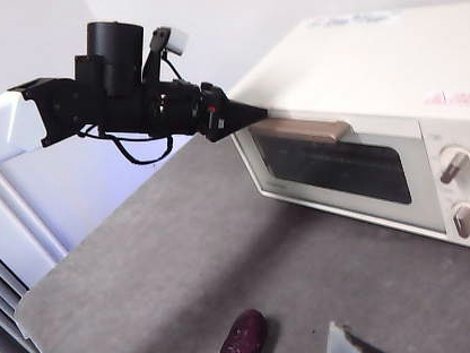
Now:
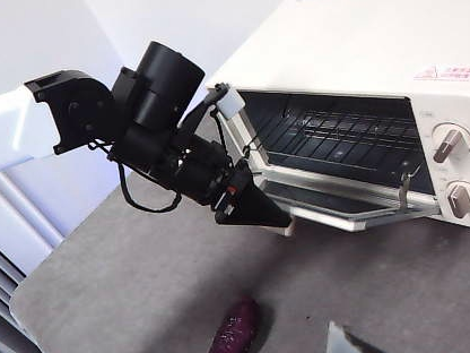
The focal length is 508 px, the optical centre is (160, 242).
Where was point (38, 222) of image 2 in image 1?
[43, 235]
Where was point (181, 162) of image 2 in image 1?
moved
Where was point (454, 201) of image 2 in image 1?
[459, 222]
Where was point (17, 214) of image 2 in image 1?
[22, 226]
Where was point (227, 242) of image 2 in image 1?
[234, 257]
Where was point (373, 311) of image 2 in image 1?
[378, 327]
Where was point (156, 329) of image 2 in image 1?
[162, 341]
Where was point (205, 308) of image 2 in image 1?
[211, 321]
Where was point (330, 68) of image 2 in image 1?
[341, 91]
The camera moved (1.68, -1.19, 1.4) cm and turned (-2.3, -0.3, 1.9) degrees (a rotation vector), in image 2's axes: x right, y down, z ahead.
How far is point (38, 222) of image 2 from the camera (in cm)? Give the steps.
Match in image 1: (43, 235)
Lens distortion: small
Corrected for the turn = (43, 235) rotated by (2.3, 0.3, -1.9) degrees = (45, 218)
Disparity in x = 45 - 38 = 7 px, too small to triangulate
Estimated depth ~ 163.0 cm
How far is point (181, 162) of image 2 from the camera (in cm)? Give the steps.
Match in image 1: it moved, so can't triangulate
Estimated depth ~ 51.0 cm
